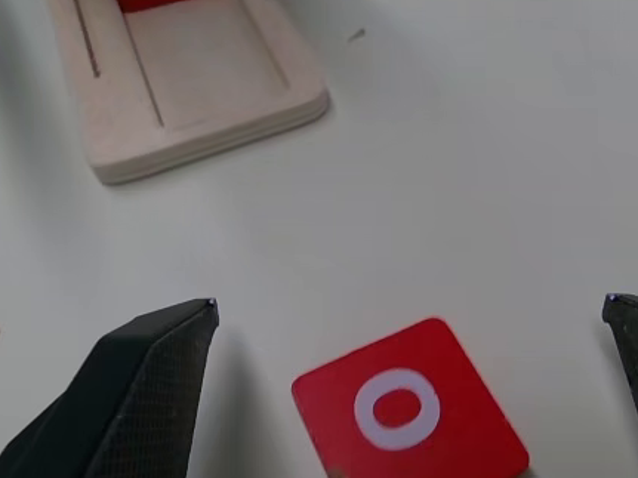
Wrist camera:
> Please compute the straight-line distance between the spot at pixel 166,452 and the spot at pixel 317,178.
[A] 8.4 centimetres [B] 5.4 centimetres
[A]
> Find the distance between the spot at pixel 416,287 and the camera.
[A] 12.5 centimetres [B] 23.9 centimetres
[A]
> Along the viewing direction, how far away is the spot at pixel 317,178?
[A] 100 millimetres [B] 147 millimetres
[B]
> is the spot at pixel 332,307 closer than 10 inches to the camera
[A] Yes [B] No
[A]
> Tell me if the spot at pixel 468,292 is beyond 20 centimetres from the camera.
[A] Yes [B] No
[B]
